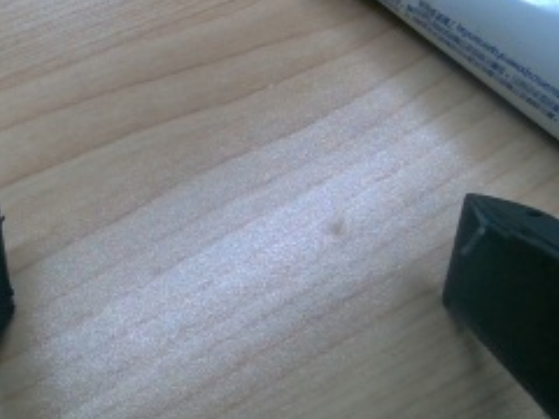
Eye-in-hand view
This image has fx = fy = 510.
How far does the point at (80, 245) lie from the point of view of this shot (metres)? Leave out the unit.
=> 0.101
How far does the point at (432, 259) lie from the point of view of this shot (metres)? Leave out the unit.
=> 0.114
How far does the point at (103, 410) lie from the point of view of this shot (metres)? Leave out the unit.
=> 0.089
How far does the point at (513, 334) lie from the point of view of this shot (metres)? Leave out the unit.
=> 0.085
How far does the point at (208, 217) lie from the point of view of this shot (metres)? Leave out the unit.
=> 0.109
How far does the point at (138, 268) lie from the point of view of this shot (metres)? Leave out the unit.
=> 0.101
